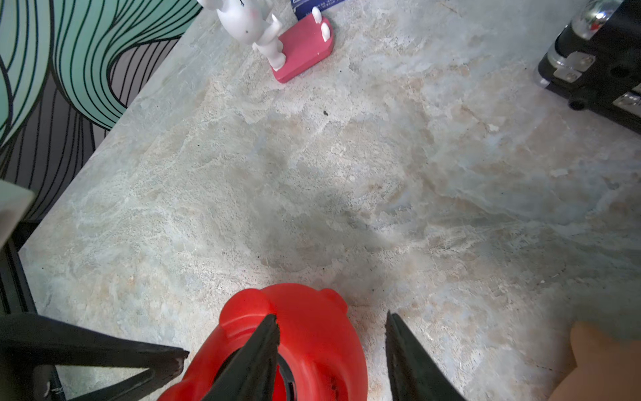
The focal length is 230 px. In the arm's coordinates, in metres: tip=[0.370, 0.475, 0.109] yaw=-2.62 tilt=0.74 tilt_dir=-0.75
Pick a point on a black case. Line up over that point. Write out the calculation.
Black case: at (588, 69)
Going straight down, the gripper lands at: (358, 292)
Error right in the image ~ 0.156 m
Error up in the image ~ 0.137 m
Image right, in the arm's axes = (cos(yaw), sin(yaw)) = (cos(-2.62), sin(-2.62)) = (-0.867, -0.498)
Image up, in the arm's axes = (-sin(yaw), cos(yaw)) = (0.498, -0.867)
Move = error right * image right + error up * image up = 0.156 * (-0.867, -0.498) + 0.137 * (0.498, -0.867) = (-0.067, -0.196) m
Target = tip + move = (0.370, 0.475) + (-0.067, -0.196) = (0.303, 0.279) m
Distance to move = sqrt((-0.067)**2 + (-0.196)**2) = 0.207 m
Lined up to begin with (within 0.02 m)? 0.207 >= 0.02, so no
